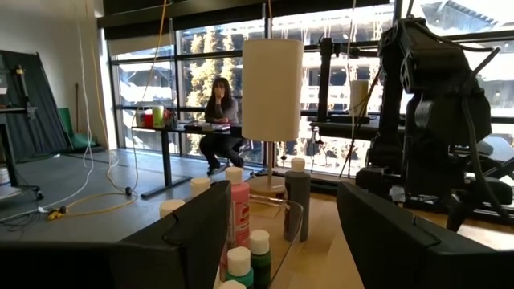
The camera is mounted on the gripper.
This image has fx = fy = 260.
**Along the gripper's forward direction, how far do the fingertips have left to the bottle near x=297, y=177? Give it in mm.**
341 millimeters

**Does the bottle near x=297, y=177 appear on the left or right relative to the tool tip?**
right

